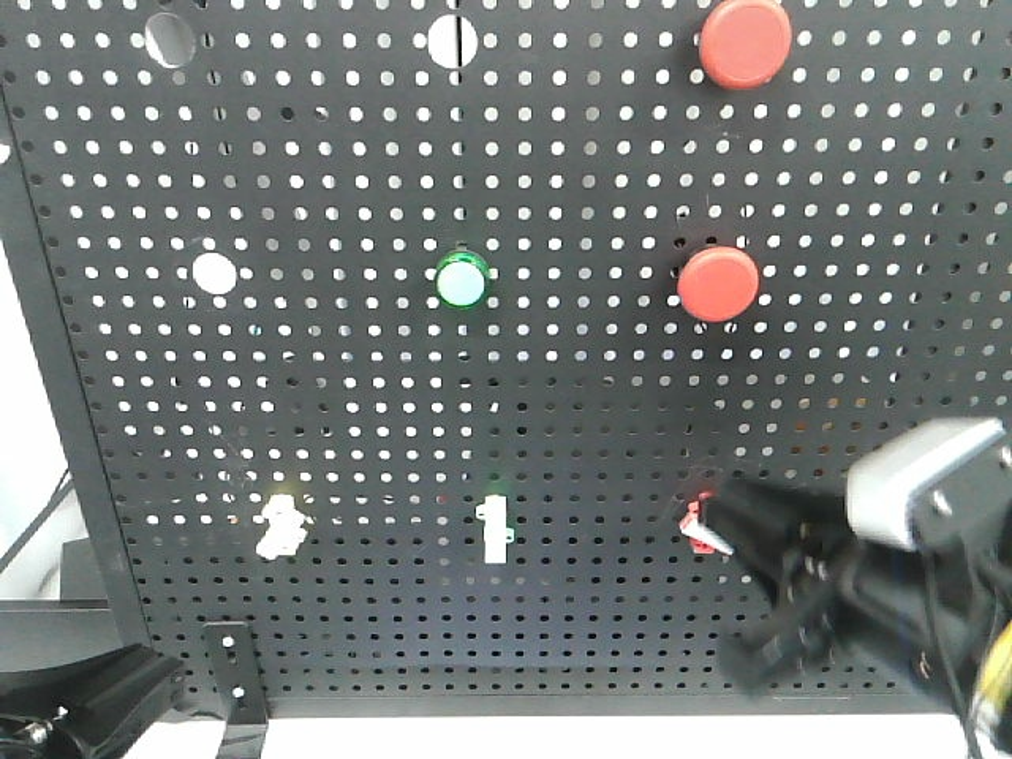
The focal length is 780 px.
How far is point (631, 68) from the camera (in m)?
0.359
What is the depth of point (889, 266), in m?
0.404
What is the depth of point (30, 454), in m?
1.355
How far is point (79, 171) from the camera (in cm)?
37.9
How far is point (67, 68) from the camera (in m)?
0.356
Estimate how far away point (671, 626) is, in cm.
51.1
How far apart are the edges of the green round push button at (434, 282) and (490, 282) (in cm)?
3.0
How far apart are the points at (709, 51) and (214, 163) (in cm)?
23.5
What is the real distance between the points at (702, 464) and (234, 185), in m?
0.295
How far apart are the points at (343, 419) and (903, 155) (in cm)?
31.9
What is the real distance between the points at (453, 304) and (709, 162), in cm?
14.3
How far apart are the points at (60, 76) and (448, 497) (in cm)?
28.9
